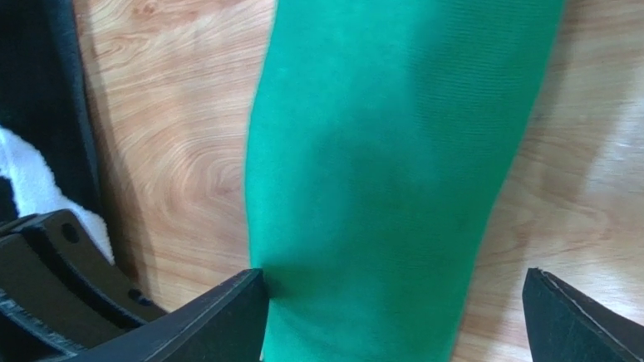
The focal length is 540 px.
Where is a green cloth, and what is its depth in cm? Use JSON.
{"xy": [419, 17], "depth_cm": 12.8}
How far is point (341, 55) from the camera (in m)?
0.137
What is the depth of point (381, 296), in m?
0.155
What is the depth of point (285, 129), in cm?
14.6
